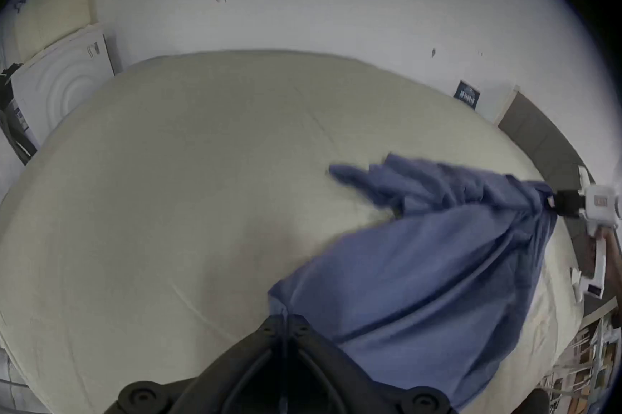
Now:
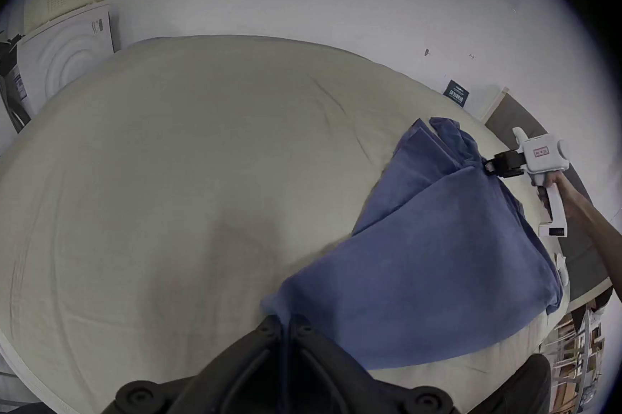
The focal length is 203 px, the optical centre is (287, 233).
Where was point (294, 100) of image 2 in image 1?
[282, 145]
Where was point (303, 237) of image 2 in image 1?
hidden
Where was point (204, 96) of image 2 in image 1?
[188, 148]
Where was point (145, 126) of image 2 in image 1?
[131, 190]
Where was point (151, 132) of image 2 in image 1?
[136, 200]
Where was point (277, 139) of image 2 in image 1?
[258, 208]
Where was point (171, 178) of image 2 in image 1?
[156, 261]
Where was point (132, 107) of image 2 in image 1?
[121, 162]
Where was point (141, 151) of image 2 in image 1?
[128, 224]
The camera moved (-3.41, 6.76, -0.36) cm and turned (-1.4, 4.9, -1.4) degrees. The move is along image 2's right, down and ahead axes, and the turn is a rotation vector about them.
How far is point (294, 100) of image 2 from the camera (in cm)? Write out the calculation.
Match in image 1: (282, 145)
Lens distortion: too large to triangulate
Estimated depth ≈ 24.7 cm
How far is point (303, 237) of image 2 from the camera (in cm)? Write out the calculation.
Match in image 1: hidden, so can't triangulate
Estimated depth ≈ 14.9 cm
